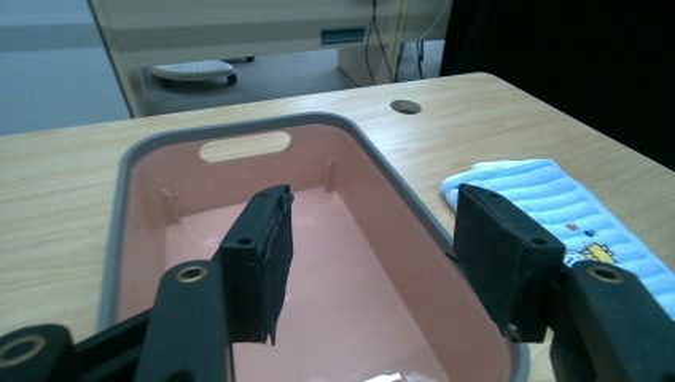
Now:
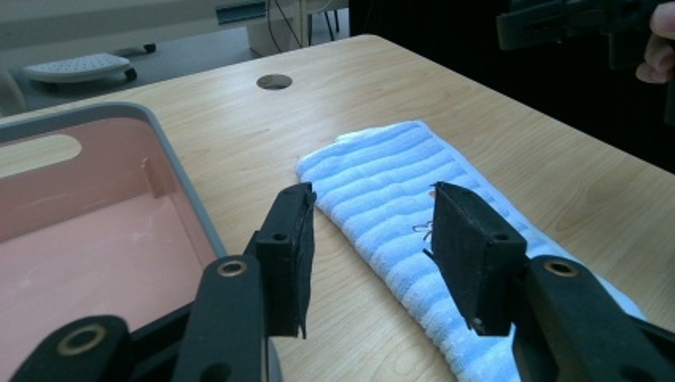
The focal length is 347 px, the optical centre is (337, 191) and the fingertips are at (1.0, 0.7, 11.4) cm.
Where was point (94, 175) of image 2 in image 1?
[290, 167]
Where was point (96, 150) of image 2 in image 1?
[298, 147]
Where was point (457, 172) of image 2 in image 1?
[591, 211]
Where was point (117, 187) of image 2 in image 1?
[300, 178]
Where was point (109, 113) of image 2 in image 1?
[317, 120]
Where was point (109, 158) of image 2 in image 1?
[304, 154]
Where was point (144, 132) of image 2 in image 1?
[343, 138]
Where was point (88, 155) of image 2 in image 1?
[291, 150]
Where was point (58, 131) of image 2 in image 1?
[281, 129]
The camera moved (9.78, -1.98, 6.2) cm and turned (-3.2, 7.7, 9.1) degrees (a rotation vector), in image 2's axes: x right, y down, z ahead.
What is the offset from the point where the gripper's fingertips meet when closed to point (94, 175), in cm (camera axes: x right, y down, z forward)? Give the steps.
In image 1: (290, 167)
Lens distortion: small
With the camera's turn undone = (290, 167) rotated by (3.2, -7.7, -9.1) degrees = (236, 158)
Parallax in x = 236 - 94 = 142 px
Pixels from centre = 236 - 337 = -101 px
Depth = (focal length * move right - pixels from centre * move ahead) / parallax = (347 * 9.78 - (-101) * 6.2) / 142 = (3393.66 - (-626.2)) / 142 = 4019.86 / 142 = 28.3 cm
Right of the camera ≈ -20.1 cm
Down from the camera ≈ -1.3 cm
Offset = (right, down, depth) - fingertips = (-20.1, -1.3, 28.3) - (1.0, 0.7, 11.4) = (-21.1, -2.0, 16.9) cm
Between the fingers? no
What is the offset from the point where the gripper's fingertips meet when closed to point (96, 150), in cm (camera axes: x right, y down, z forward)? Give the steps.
In image 1: (298, 147)
Lens distortion: small
With the camera's turn undone = (298, 147) rotated by (3.2, -7.7, -9.1) degrees = (241, 137)
Parallax in x = 241 - 96 = 145 px
Pixels from centre = 241 - 337 = -96 px
Depth = (focal length * move right - pixels from centre * move ahead) / parallax = (347 * 9.78 - (-96) * 6.2) / 145 = (3393.66 - (-595.2)) / 145 = 3988.86 / 145 = 27.5 cm
Right of the camera ≈ -19.4 cm
Down from the camera ≈ -3.3 cm
Offset = (right, down, depth) - fingertips = (-19.4, -3.3, 27.5) - (1.0, 0.7, 11.4) = (-20.4, -4.0, 16.1) cm
Between the fingers? no
